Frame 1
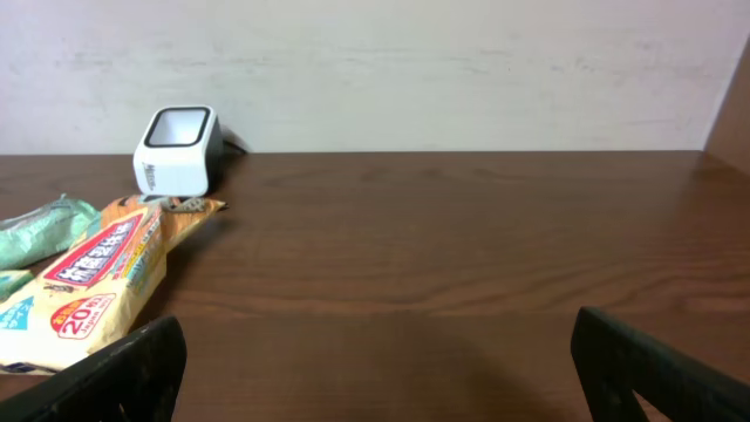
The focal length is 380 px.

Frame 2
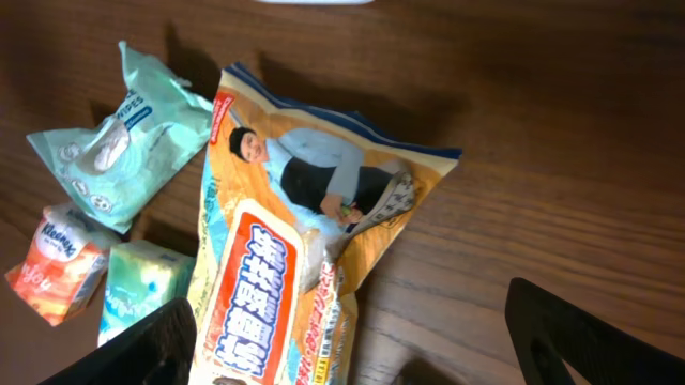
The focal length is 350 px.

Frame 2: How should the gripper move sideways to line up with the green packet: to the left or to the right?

left

